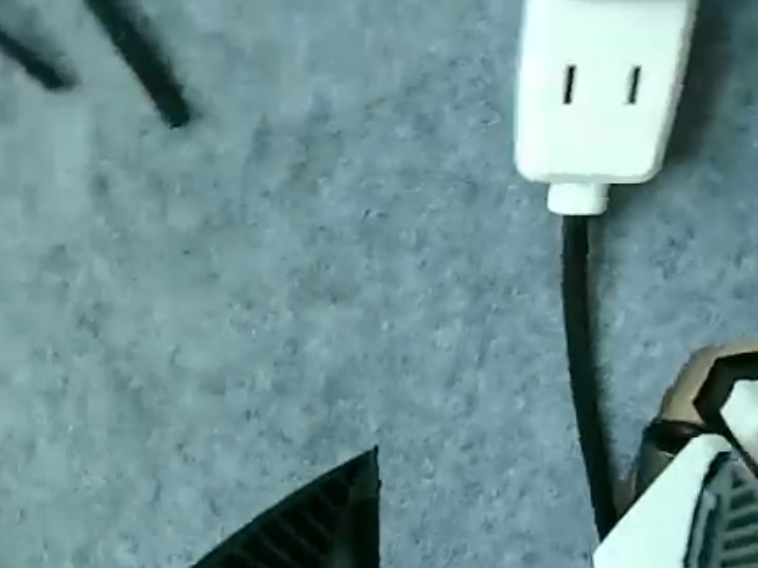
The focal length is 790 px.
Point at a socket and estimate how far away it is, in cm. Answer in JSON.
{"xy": [609, 69], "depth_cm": 13.8}
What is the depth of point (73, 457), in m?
0.21
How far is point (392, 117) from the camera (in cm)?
16.8
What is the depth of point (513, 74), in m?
0.16
